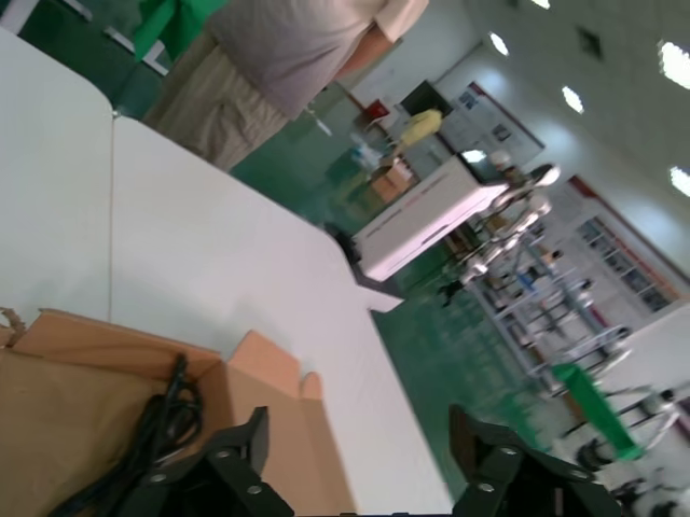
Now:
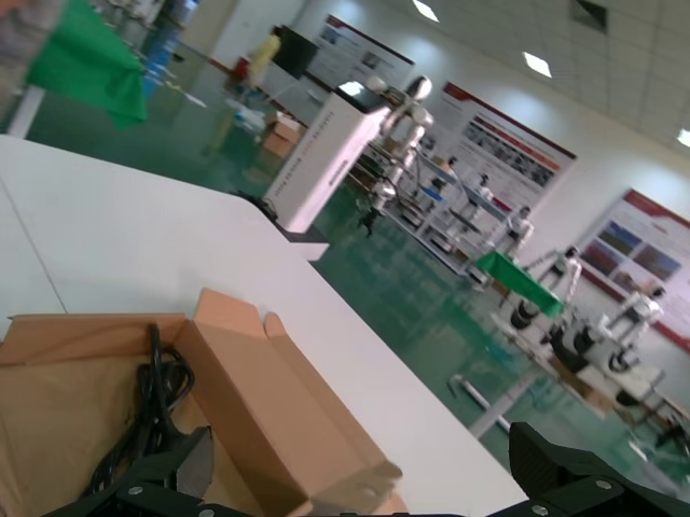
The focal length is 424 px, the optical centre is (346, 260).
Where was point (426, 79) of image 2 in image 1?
[554, 167]
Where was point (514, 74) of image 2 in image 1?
[653, 187]
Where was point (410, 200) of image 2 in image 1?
[499, 281]
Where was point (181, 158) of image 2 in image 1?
[293, 176]
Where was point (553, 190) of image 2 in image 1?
[664, 319]
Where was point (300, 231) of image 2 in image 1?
[378, 278]
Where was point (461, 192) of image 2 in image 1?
[558, 289]
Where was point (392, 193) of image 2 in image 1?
[483, 270]
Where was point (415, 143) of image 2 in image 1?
[523, 228]
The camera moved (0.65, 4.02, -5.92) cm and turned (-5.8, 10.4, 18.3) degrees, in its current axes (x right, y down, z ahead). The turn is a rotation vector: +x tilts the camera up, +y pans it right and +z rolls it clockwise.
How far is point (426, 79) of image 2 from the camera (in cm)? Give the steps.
Match in image 1: (554, 167)
Lens distortion: small
With the camera's turn undone = (554, 167) rotated by (5.8, -10.4, -18.3) degrees = (428, 81)
Shift in x = 428 - 426 = 2 px, too small to triangulate
Depth by eye ~ 234.2 cm
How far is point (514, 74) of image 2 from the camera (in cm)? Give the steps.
Match in image 1: (653, 187)
Lens distortion: small
With the camera's turn undone = (653, 187) rotated by (5.8, -10.4, -18.3) degrees = (516, 76)
Shift in x = 516 - 514 = 2 px, too small to triangulate
Depth by eye ~ 482.6 cm
